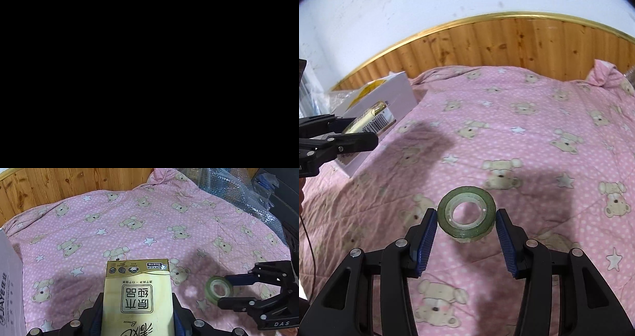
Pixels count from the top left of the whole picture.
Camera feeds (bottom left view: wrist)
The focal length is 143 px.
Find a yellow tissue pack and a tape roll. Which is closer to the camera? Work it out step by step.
Yellow tissue pack: at (136, 303), depth ≈ 9.8 cm
Tape roll: at (217, 291), depth ≈ 18.1 cm
Depths: 9.8 < 18.1
Answer: yellow tissue pack
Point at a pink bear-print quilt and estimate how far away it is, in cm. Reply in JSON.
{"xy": [136, 222], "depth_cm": 38.6}
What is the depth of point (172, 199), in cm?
47.1
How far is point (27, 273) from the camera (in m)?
0.271
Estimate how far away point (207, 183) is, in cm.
54.2
